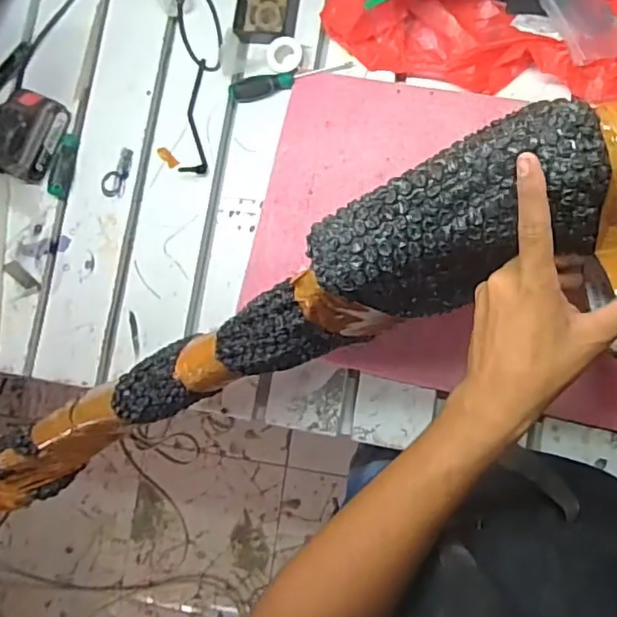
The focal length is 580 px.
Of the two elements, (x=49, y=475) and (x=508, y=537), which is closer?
(x=508, y=537)

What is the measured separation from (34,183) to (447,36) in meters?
0.55

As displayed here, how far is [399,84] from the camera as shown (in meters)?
0.66

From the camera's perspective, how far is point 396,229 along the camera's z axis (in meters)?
0.38

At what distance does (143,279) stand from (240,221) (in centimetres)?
14.2

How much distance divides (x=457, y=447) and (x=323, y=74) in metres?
0.49

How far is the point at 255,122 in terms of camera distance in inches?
27.95

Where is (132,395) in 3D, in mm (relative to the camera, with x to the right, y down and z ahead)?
(-157, 77, 578)

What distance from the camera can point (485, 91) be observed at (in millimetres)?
615

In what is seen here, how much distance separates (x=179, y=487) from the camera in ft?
5.31

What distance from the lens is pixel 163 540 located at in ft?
5.29

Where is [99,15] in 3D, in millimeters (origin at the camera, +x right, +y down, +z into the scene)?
(-274, -394, 798)

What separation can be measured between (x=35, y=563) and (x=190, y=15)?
1.52 m

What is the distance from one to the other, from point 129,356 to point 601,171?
1.987 ft

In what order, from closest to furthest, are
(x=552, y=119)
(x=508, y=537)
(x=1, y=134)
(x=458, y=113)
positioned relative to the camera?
1. (x=552, y=119)
2. (x=508, y=537)
3. (x=458, y=113)
4. (x=1, y=134)

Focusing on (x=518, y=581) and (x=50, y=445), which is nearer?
(x=518, y=581)

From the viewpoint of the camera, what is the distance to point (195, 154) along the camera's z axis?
0.74 meters

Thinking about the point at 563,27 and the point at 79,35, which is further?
the point at 79,35

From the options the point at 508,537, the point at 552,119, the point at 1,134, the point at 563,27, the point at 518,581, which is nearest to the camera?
the point at 552,119

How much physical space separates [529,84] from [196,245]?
44.4cm

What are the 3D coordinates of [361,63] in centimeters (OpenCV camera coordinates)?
(6.5, -29.5, 66.9)

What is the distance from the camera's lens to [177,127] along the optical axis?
0.74 m

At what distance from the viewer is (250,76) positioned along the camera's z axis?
709mm
